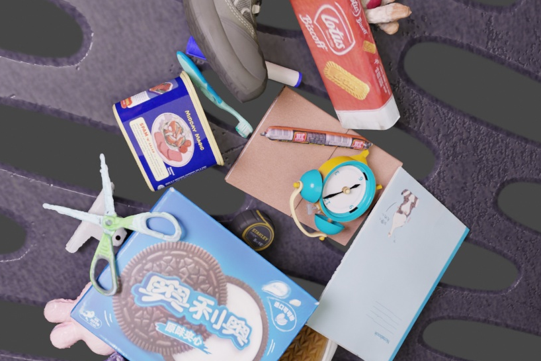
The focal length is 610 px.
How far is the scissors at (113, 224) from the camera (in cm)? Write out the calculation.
Edge pixels: (100, 153), (174, 242)
Actual span across the view ≈ 13.5 cm
Apparent span = √((174 − 100)² + (242 − 153)²) = 116 px
Depth = focal length × actual span / apparent span = 610 × 13.5 / 116 = 71.0 cm
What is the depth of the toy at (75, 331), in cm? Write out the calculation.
Edge pixels: (86, 285), (110, 354)
Actual span across the view ≈ 9.6 cm
Apparent span = √((110 − 86)² + (354 − 285)²) = 73 px
Depth = focal length × actual span / apparent span = 610 × 9.6 / 73 = 80.2 cm
